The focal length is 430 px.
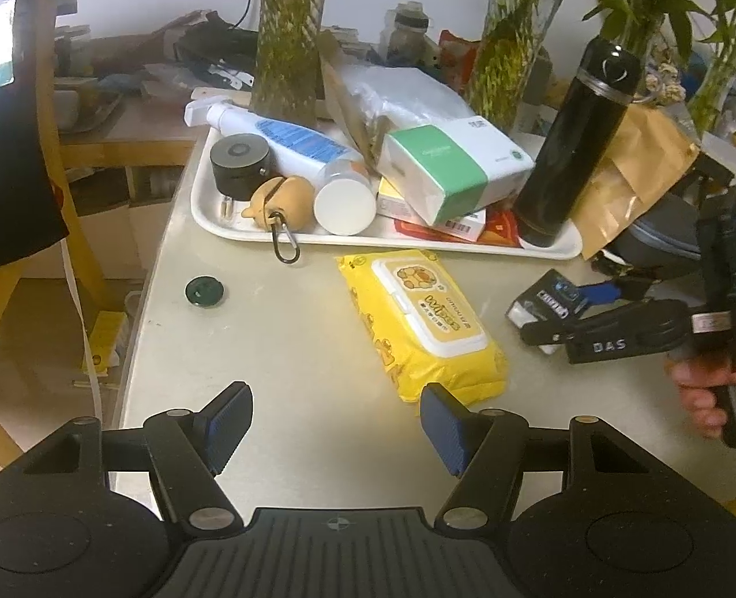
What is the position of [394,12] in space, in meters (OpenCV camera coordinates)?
(0.061, -0.561, 0.705)

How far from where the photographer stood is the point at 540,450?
0.299 feet

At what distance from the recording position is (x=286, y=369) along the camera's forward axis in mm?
294

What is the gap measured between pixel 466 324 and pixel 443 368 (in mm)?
45

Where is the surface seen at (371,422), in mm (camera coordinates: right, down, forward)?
(3, 84, 281)

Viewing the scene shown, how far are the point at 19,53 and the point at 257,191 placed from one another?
0.903ft

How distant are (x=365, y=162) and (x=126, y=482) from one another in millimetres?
348

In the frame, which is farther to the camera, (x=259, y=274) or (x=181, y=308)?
(x=259, y=274)

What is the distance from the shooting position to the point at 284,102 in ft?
1.436

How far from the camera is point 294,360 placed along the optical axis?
0.302 metres

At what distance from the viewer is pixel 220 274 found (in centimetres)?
33.9

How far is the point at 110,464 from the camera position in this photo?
3.18 inches

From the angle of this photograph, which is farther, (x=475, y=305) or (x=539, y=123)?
(x=539, y=123)

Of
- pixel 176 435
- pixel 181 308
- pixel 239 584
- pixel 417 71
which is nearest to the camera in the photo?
pixel 239 584

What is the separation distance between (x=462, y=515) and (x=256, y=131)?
0.430 metres

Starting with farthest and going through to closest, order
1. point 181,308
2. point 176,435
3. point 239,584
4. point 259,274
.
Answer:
point 259,274, point 181,308, point 176,435, point 239,584

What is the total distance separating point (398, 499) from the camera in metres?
0.248

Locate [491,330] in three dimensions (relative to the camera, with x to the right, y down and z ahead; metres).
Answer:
(0.107, 0.027, 0.361)

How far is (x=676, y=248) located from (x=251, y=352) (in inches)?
18.75

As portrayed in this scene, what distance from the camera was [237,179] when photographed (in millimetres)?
372

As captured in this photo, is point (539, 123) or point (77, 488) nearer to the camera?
point (77, 488)

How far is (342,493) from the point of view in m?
0.244
